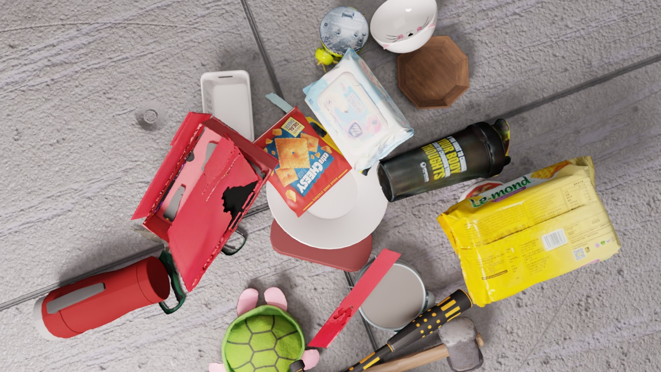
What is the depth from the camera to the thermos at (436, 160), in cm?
79.0
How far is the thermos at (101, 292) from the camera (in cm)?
77.3
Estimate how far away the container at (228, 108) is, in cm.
80.5
